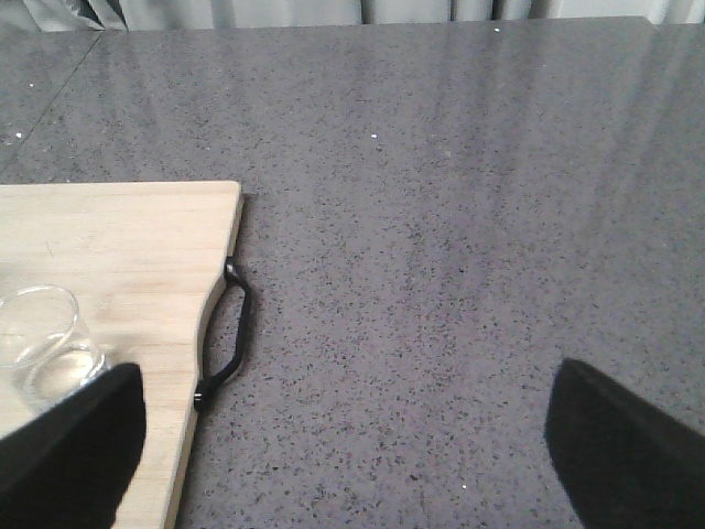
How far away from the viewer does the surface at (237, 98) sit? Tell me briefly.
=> From where the picture was taken, the surface at (237, 98) is about 0.555m away.
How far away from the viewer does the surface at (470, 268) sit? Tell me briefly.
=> From where the picture was taken, the surface at (470, 268) is about 0.383m away.
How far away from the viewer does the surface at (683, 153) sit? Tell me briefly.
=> From where the picture was taken, the surface at (683, 153) is about 0.473m away.
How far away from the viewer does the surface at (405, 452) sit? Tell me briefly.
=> From where the picture was taken, the surface at (405, 452) is about 0.290m away.
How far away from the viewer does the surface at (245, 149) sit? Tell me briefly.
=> From where the picture was taken, the surface at (245, 149) is about 0.493m away.
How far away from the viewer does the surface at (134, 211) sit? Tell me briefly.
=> From where the picture was taken, the surface at (134, 211) is about 0.408m away.
